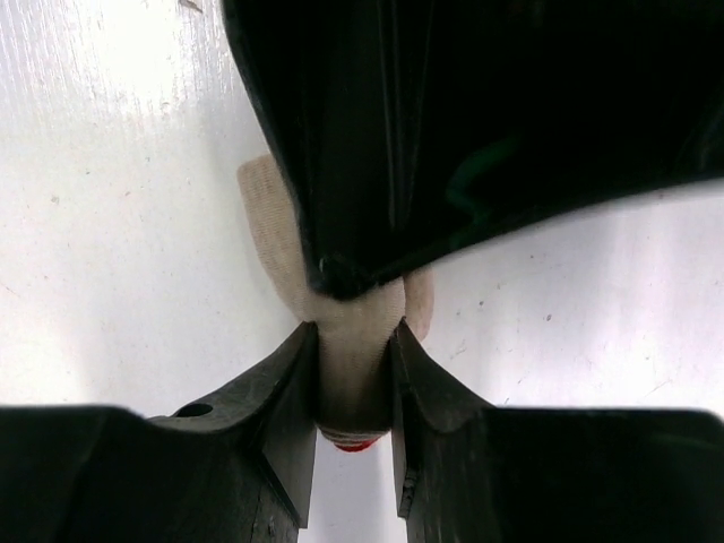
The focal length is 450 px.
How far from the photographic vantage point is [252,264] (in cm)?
15.4

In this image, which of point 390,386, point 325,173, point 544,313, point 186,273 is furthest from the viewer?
point 544,313

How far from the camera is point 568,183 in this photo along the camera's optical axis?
68 millimetres

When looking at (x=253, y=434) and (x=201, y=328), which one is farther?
(x=201, y=328)

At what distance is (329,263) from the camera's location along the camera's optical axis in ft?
0.337

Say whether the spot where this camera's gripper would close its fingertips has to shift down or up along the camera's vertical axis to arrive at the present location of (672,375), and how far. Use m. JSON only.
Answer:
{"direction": "down", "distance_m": 0.030}

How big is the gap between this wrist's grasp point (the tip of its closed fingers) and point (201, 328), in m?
0.055

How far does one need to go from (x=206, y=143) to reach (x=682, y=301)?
20.4 cm

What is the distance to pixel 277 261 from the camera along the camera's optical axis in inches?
4.75

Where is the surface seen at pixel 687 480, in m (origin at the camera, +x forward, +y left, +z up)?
(0.030, -0.022, -0.015)

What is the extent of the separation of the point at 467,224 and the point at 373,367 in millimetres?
58

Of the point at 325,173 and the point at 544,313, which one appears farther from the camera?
the point at 544,313

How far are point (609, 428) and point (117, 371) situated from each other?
0.163 m

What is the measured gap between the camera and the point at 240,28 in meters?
0.061

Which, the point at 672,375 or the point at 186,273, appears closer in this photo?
the point at 186,273

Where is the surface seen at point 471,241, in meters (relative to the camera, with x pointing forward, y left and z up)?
(0.083, -0.019, 0.005)

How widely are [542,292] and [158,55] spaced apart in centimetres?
15.9

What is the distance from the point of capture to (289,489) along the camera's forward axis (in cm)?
8.8

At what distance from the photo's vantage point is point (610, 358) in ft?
0.635

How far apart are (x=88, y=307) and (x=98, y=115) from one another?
0.062m

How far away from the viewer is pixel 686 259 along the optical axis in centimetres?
18.8

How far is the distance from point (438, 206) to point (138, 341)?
12.2 cm

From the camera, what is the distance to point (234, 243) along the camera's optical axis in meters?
0.151

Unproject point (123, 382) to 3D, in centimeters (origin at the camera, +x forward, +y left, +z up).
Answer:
(15.5, 8.7, -4.0)

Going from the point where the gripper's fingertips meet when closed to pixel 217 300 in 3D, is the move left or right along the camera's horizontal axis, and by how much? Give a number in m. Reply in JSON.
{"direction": "left", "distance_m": 0.048}

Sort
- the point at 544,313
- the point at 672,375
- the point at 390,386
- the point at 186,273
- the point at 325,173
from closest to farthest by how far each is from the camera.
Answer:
the point at 325,173 → the point at 390,386 → the point at 186,273 → the point at 544,313 → the point at 672,375

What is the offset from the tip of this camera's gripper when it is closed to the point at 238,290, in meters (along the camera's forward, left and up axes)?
(0.006, 0.041, 0.011)
